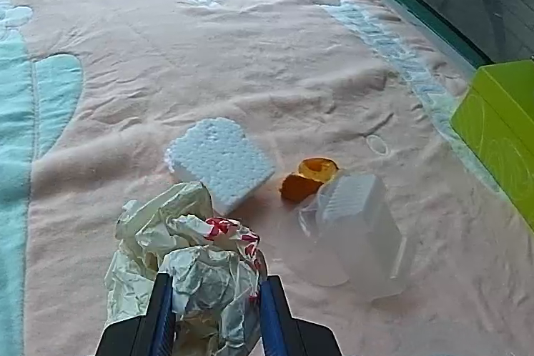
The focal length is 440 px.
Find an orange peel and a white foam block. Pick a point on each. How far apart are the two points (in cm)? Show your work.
Orange peel: pixel (311, 178), depth ≈ 30.1 cm
White foam block: pixel (221, 156), depth ≈ 30.2 cm
Difference across the image ≈ 6.4 cm
Depth difference = 30.2 - 30.1 = 0.1 cm
Total distance = √(difference across the image² + depth difference²) = √(6.4² + 0.1²) = 6.4 cm
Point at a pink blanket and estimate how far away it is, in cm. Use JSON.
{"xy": [0, 13], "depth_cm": 39.5}
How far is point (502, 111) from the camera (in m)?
0.394
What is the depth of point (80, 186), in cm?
28.7
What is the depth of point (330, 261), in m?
0.299
